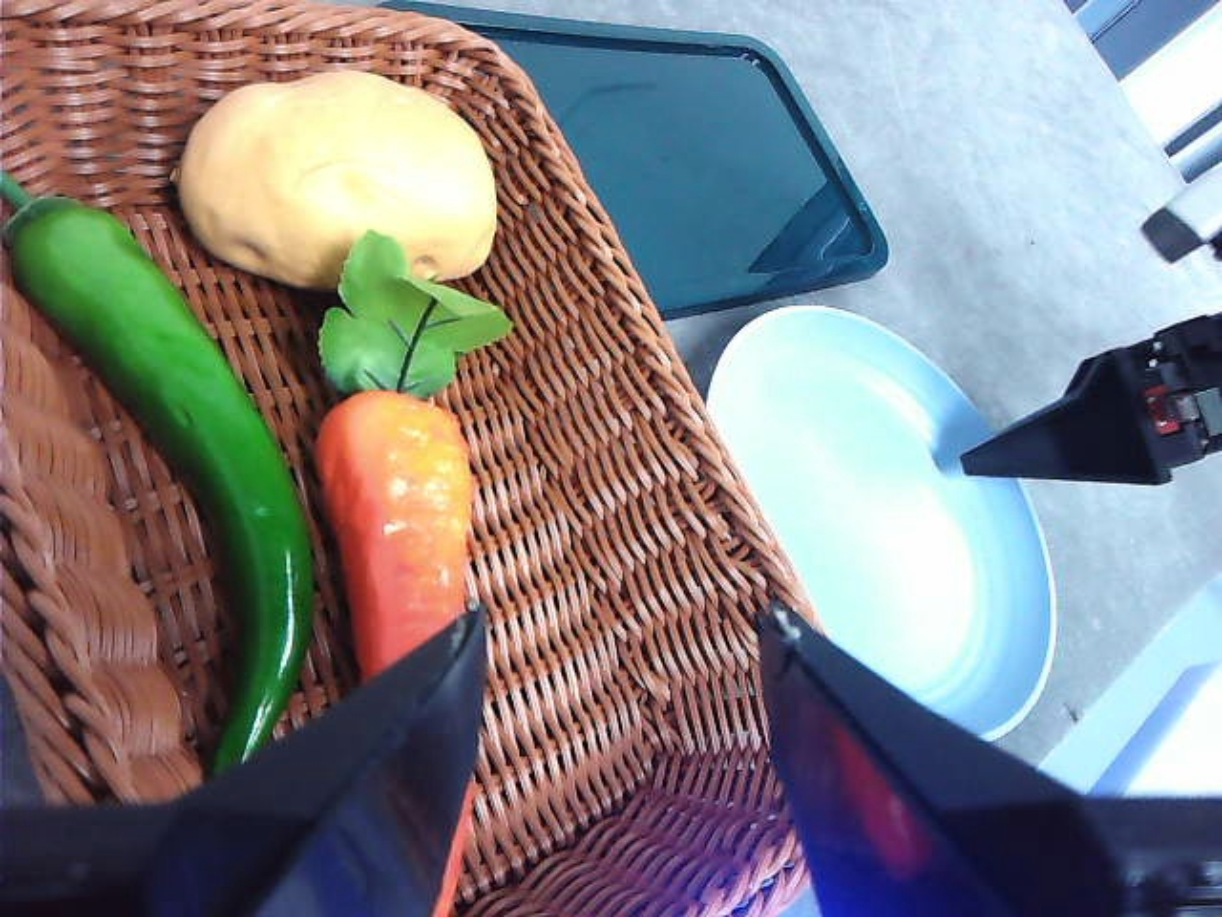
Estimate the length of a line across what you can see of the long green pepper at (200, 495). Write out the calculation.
True span: about 14.2 cm
Endpoints: (84, 205), (285, 706)
Apparent span = sqrt((285 - 84)^2 + (706 - 205)^2) = 540 px
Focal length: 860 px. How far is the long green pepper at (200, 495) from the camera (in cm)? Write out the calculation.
Distance = focal length * true span / apparent span = 860 * 14.2 / 540 = 22.6 cm
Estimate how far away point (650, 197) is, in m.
0.414
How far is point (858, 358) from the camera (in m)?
0.436
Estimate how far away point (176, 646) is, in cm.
22.4
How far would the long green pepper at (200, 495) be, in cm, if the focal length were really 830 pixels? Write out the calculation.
Distance = focal length * true span / apparent span = 830 * 14.2 / 540 = 21.8 cm
